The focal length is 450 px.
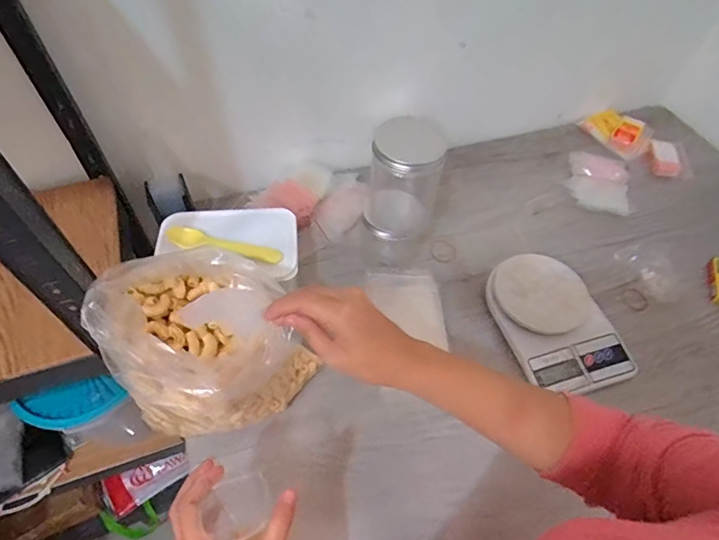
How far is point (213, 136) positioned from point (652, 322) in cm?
75.5

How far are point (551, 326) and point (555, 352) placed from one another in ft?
0.126

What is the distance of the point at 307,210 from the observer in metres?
0.754

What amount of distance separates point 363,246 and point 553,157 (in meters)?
0.449

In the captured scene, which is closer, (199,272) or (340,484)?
(199,272)

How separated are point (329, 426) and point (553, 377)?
0.311m

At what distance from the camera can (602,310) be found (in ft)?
2.218

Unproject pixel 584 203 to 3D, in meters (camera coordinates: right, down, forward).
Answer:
(0.417, -0.124, 0.827)

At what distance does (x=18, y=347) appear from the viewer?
52.9cm

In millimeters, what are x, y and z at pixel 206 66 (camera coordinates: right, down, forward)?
(-232, -307, 676)

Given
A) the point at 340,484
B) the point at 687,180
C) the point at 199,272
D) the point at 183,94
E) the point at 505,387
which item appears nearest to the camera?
the point at 505,387

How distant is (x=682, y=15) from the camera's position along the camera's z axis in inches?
21.78

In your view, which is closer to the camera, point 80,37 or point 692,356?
point 80,37

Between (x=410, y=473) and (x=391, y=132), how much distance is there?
42.6cm

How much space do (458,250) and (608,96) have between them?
484 millimetres

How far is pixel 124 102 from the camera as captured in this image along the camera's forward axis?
0.642 metres

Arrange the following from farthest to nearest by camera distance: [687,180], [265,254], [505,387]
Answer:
[687,180], [265,254], [505,387]

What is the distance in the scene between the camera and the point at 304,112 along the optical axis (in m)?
0.779

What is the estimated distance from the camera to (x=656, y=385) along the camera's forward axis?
2.049 feet

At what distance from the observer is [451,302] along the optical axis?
70.2cm

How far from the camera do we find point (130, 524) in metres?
1.103

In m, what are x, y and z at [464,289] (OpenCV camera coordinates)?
(0.166, 0.031, 0.708)

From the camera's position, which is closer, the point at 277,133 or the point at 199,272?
the point at 199,272
